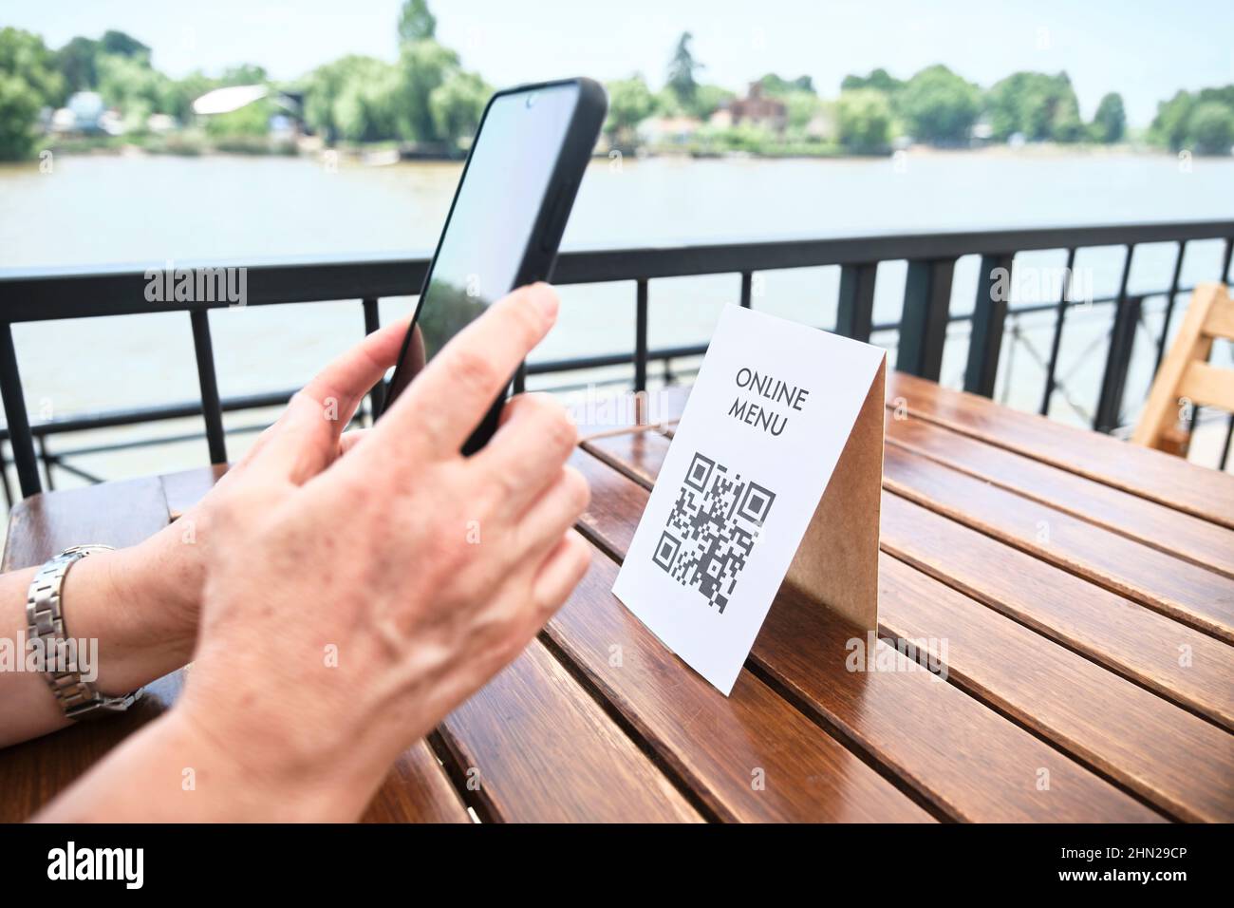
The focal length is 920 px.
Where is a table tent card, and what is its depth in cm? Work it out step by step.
Pixel: (761, 492)
Edges: (695, 666), (825, 332)
Span in pixels = √((825 − 695)² + (666 − 332)²) = 358 px
True span ≈ 15.0 cm
Distance from the camera = focal length × true span ÷ span in pixels = 920 × 15.0 ÷ 358 = 38.5 cm
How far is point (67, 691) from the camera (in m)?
0.324
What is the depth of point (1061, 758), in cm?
31.4
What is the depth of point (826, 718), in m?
0.334
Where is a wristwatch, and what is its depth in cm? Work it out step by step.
Pixel: (56, 633)
Edges: (45, 565), (86, 718)
Span in pixels = √((86 − 45)² + (718 − 565)²) = 158 px
True span ≈ 5.7 cm
Distance from the camera = focal length × true span ÷ span in pixels = 920 × 5.7 ÷ 158 = 33.2 cm
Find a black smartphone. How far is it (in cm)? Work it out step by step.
Pixel: (505, 217)
Edges: (386, 406), (571, 79)
Span in pixels = √((571 − 386)² + (406 − 79)²) = 376 px
True span ≈ 12.1 cm
Distance from the camera = focal length × true span ÷ span in pixels = 920 × 12.1 ÷ 376 = 29.6 cm
